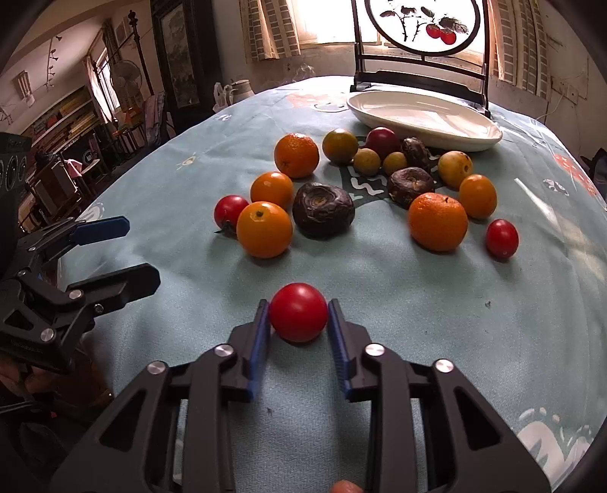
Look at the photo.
- Who's closer to the camera, point (342, 435) or the oval white plate at (470, 139)? Answer in a sentence.
- Checking point (342, 435) against the oval white plate at (470, 139), the one with less depth is point (342, 435).
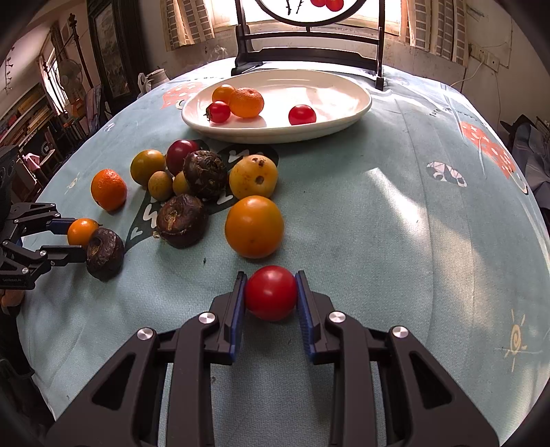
- Who's closer to the camera, the cherry tomato at (270, 292) or point (147, 282)? Answer in a sentence.
- Checking the cherry tomato at (270, 292) against point (147, 282), the one with less depth is the cherry tomato at (270, 292).
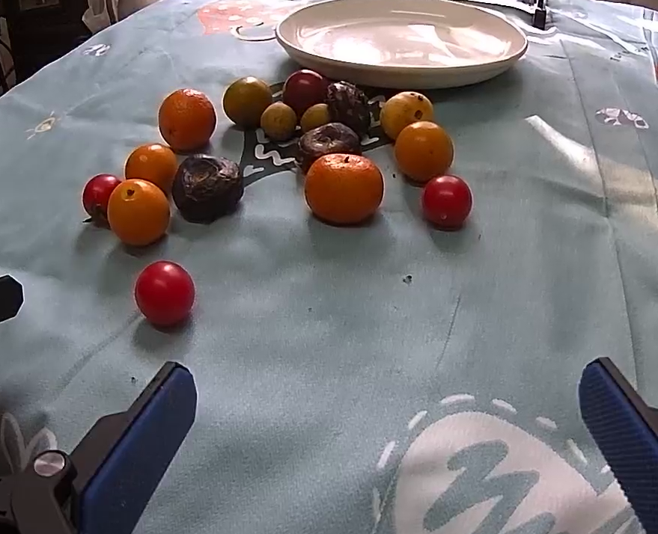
- Who's closer to the camera, the light blue cloth at (621, 231) or the empty white plate at (400, 40)? Answer in a sentence.
- Checking the light blue cloth at (621, 231) against the empty white plate at (400, 40), the one with less depth is the light blue cloth.
